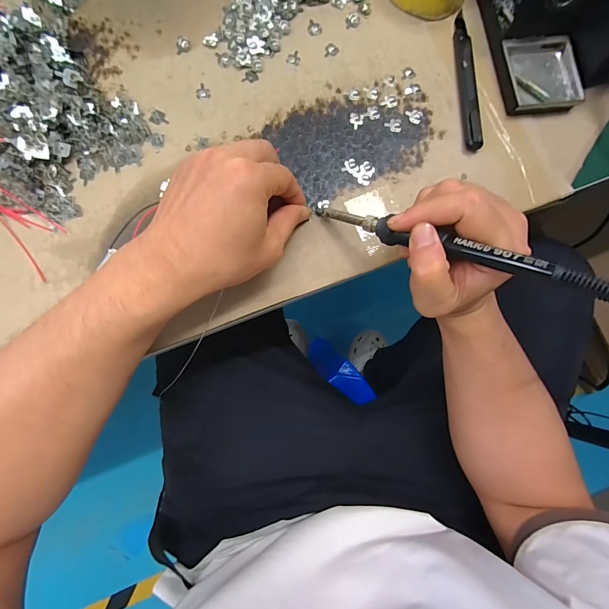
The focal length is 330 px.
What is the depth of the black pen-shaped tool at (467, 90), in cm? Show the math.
Edge pixels: (458, 14), (474, 153)
True size across the view ≈ 13.1 cm
Apparent size = √((474 − 458)² + (153 − 14)²) = 140 px
Distance = focal length × true size ÷ apparent size = 330 × 13.1 ÷ 140 = 30.9 cm
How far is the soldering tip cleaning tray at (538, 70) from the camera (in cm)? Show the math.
Edge pixels: (538, 37), (549, 113)
True size across the view ≈ 7.3 cm
Apparent size = √((549 − 538)² + (113 − 37)²) = 77 px
Distance = focal length × true size ÷ apparent size = 330 × 7.3 ÷ 77 = 31.3 cm
